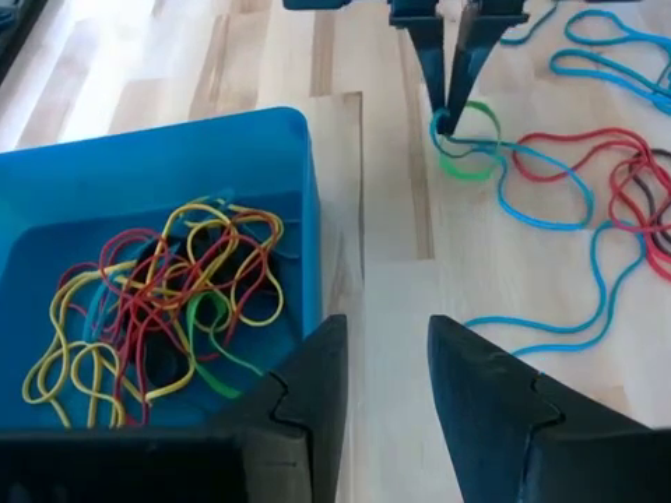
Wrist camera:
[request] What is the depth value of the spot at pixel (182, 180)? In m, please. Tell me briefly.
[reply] 0.315 m or so.
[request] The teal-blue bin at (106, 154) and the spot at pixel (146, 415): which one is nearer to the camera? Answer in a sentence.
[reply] The spot at pixel (146, 415) is in front.
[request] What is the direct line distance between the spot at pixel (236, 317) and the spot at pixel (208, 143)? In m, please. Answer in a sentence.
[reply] That's roughly 0.113 m.
